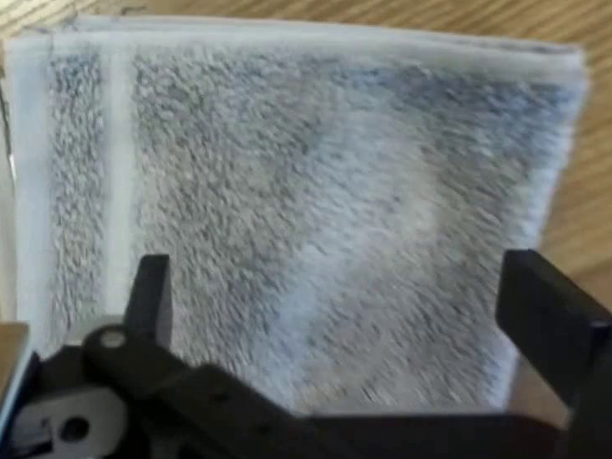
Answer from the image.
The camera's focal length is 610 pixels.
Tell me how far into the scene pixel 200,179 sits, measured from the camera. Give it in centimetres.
I'd estimate 18.8 cm.
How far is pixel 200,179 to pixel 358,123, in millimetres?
Close to 51 mm.
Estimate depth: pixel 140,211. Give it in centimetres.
Estimated at 19.0 cm.
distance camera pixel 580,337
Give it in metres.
Approximately 0.135 m.
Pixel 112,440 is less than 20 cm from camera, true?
Yes
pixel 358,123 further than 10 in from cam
No
